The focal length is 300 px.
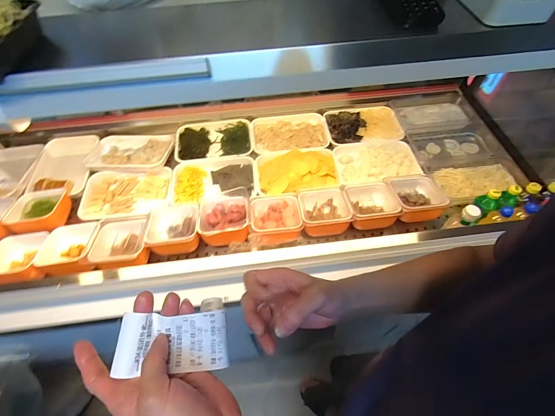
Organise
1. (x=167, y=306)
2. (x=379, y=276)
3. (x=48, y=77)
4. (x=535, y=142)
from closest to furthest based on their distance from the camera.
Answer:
(x=167, y=306)
(x=379, y=276)
(x=48, y=77)
(x=535, y=142)

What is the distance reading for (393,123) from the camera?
1.203m

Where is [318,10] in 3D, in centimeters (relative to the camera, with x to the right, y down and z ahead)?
(8.9, -42.5, 63.9)

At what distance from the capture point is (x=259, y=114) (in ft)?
3.999

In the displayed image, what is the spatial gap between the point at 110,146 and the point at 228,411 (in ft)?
3.791

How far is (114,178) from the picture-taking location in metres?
1.066

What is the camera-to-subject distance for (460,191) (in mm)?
1010

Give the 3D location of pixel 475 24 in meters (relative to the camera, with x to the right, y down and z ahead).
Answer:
(0.337, -0.313, 0.504)

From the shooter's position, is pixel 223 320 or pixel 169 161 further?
pixel 169 161

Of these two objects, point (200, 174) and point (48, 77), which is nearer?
point (48, 77)

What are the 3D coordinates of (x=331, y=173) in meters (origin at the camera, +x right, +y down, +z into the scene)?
(0.194, -0.123, 1.070)

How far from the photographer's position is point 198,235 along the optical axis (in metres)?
0.859

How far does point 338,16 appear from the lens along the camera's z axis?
0.656 meters

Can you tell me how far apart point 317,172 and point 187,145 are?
503 mm

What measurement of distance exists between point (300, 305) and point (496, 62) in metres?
0.554

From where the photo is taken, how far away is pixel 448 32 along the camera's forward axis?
0.491m

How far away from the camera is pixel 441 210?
2.961 ft

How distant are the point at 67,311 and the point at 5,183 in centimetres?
29.3

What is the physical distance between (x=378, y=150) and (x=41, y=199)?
1192 millimetres

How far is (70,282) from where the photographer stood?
71.2 centimetres

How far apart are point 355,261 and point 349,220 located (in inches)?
7.40

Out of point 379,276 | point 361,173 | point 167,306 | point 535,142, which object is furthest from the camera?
point 535,142

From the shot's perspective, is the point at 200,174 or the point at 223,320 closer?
the point at 223,320
